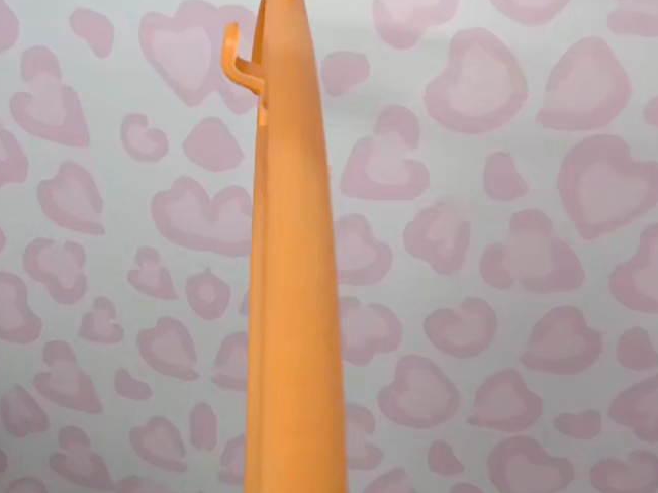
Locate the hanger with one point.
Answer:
(288, 364)

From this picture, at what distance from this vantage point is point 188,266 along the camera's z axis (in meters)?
0.590

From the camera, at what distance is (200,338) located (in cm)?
62.4

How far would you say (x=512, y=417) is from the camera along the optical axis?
0.599 metres

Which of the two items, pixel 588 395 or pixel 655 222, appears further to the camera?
pixel 588 395

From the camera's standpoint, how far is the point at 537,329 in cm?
55.5

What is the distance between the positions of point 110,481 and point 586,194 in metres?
0.541

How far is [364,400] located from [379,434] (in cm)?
3.7

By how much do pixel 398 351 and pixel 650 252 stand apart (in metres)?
0.215

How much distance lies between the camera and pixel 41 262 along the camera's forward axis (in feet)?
2.019

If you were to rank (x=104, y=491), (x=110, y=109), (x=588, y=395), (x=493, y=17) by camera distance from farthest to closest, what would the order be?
(x=104, y=491) → (x=588, y=395) → (x=110, y=109) → (x=493, y=17)

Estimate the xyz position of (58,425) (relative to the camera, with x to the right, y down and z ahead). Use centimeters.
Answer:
(-27.1, 16.5, 70.4)

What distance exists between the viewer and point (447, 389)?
23.57 inches

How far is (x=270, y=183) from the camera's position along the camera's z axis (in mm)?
110

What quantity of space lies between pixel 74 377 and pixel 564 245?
466 millimetres

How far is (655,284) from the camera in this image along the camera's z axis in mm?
517

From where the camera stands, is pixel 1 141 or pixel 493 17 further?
pixel 1 141

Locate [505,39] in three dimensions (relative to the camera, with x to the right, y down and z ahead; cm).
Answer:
(12.2, -13.4, 45.7)
